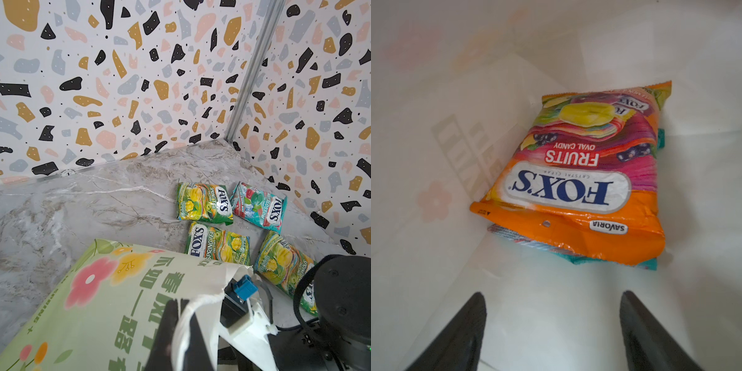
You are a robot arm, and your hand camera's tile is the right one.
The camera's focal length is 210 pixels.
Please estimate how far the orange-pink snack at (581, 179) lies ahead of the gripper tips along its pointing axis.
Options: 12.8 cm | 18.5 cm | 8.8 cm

8.8 cm

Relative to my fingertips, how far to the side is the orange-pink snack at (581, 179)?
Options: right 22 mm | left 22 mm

right 22 mm

